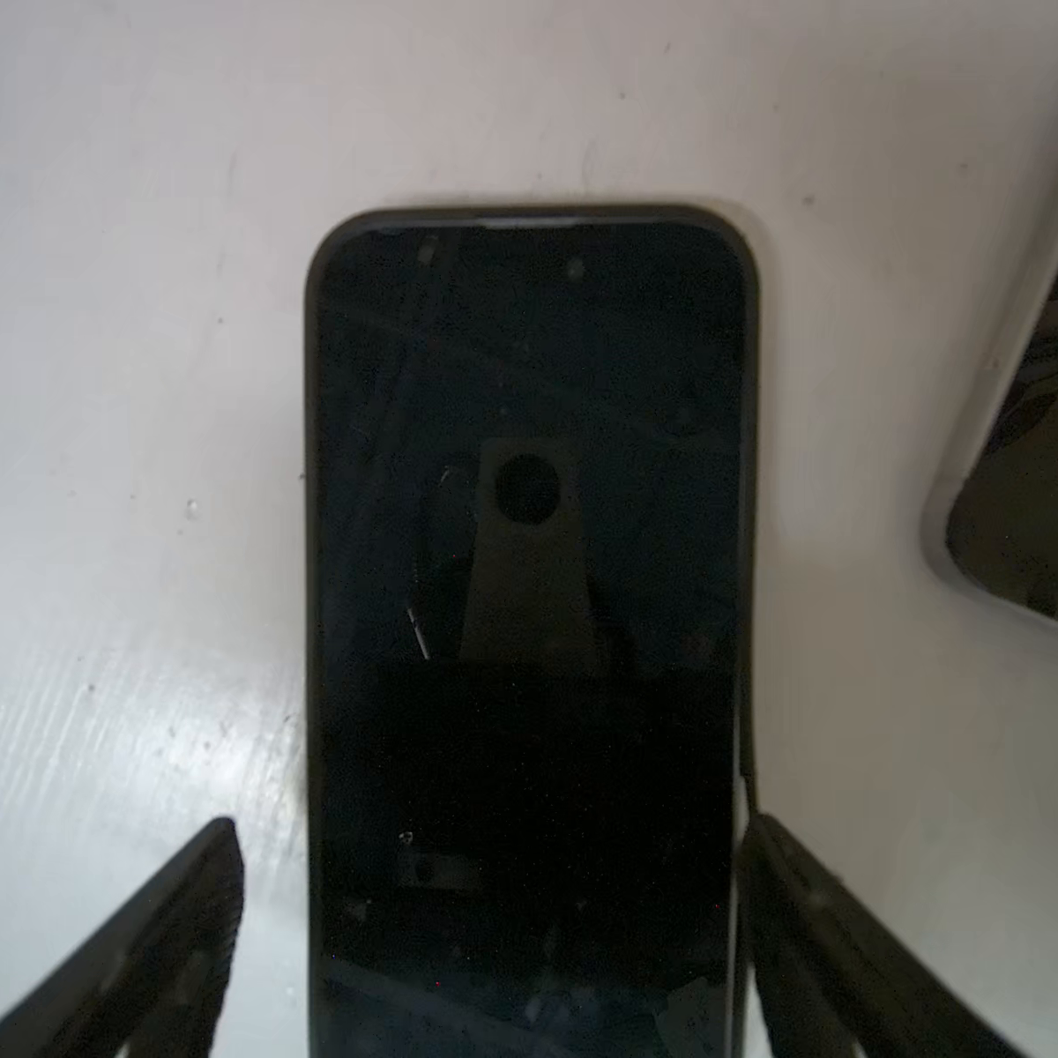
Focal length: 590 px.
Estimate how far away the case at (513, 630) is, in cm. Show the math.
Actual span: about 7.4 cm
Opposite edges: (306, 630), (750, 630)
Span in pixels = 750 - 306 = 444 px
Depth = focal length * actual span / span in pixels = 590 * 7.4 / 444 = 9.8 cm
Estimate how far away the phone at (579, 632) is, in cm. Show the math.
Actual span: about 7.3 cm
Opposite edges: (309, 632), (747, 632)
Span in pixels = 747 - 309 = 438 px
Depth = focal length * actual span / span in pixels = 590 * 7.3 / 438 = 9.8 cm
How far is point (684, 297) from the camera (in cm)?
9.7
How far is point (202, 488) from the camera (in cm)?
11.1
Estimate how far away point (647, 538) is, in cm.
9.8
